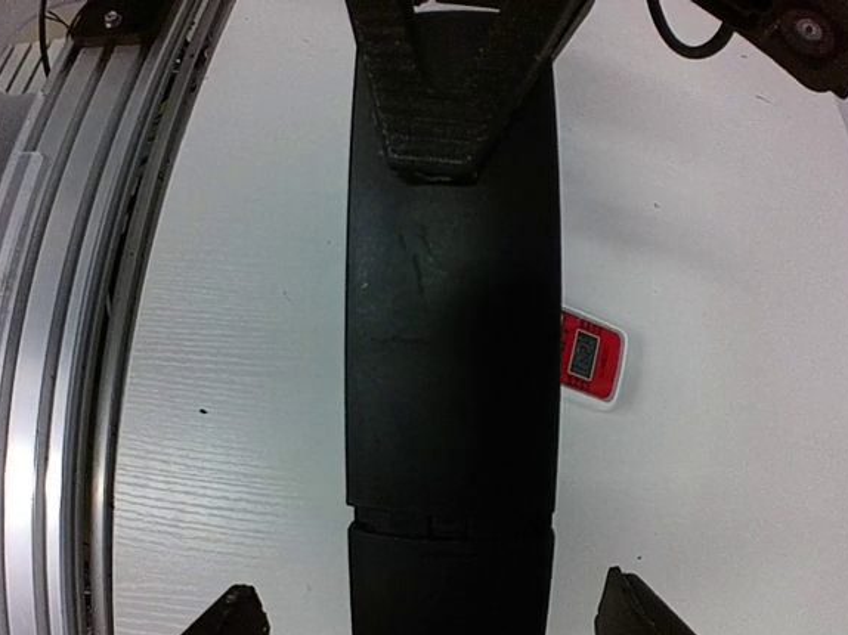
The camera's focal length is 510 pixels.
An arm moving in from the image's left side grabs the first object it reaches horizontally. Which is it, the remote control seen at column 449, row 371 or the white remote seen at column 590, row 359? Answer in JSON.
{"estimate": "the remote control"}

If the remote control seen at column 449, row 371 were pushed sideways until it fit snugly against the white remote seen at column 590, row 359, which way would it travel in the photo, left or right? Answer in JSON.
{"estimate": "right"}

